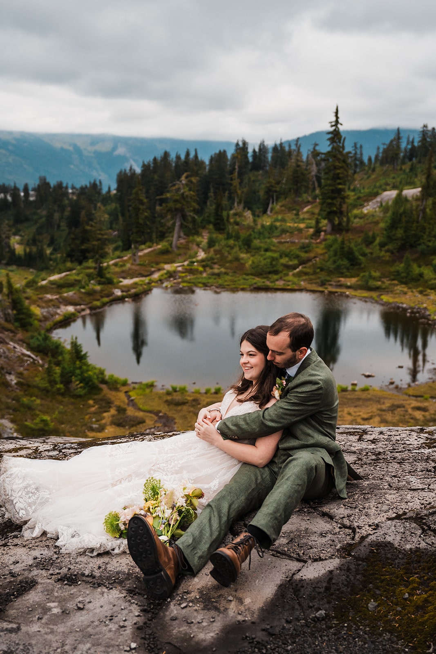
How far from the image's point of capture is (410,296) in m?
31.8

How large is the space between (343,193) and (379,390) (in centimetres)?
3372

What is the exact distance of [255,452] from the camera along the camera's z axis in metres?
3.52

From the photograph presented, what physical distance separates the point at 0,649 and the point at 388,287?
35667mm

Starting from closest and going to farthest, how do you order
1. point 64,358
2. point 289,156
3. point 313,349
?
point 313,349
point 64,358
point 289,156

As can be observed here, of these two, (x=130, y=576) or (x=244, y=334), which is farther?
(x=244, y=334)

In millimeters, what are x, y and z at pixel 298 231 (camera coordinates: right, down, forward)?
(9246, -10959, 50062)

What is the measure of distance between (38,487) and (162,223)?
51.7m

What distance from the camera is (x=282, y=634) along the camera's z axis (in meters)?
2.48

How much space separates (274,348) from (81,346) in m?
14.4

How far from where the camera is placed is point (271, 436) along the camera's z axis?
140 inches

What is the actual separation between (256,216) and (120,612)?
6366cm

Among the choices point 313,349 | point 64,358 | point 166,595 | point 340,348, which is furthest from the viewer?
point 340,348

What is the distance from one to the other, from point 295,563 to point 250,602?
1.60 ft

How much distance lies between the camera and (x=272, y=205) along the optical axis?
65.2 metres

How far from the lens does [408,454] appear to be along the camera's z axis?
16.2 feet

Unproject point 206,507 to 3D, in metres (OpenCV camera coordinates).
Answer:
(-0.09, 1.33, 3.22)

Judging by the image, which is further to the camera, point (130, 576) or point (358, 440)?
point (358, 440)

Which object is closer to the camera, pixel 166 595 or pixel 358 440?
pixel 166 595

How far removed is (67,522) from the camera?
3484 mm

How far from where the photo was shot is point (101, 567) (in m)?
3.11

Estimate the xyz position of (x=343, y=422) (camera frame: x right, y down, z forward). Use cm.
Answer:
(371, 282, 1289)

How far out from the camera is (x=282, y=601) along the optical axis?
271cm
